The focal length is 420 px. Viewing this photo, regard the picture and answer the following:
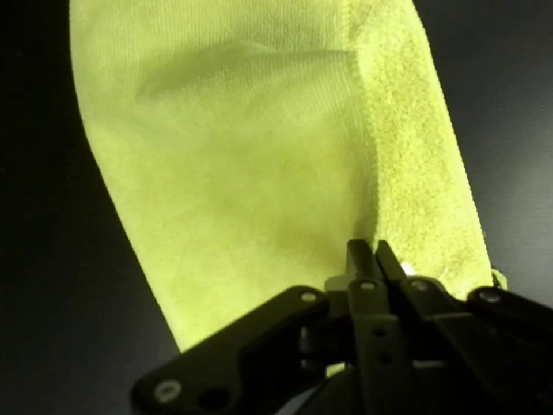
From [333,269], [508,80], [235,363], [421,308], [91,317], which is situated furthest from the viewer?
[91,317]

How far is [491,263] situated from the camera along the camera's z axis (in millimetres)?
232

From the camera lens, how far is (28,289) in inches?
11.76

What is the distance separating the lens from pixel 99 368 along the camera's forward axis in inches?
12.16

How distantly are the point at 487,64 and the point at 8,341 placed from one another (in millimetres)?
362

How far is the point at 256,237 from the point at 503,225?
0.467 ft

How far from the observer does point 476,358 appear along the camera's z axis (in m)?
0.09

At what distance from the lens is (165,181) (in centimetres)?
16.9

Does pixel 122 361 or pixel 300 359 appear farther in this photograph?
pixel 122 361

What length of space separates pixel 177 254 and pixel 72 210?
126mm

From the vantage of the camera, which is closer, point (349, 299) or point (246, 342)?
point (246, 342)

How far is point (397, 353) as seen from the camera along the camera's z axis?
8.9 centimetres

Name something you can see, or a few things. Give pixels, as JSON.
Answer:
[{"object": "towel", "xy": [245, 161]}]

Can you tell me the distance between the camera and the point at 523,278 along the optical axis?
231 mm

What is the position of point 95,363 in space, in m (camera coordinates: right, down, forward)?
(-0.130, 0.112, 0.308)

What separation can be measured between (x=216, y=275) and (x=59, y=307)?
0.575 ft

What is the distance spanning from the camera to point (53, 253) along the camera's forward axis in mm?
285

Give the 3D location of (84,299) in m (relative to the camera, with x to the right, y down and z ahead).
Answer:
(-0.130, 0.062, 0.292)
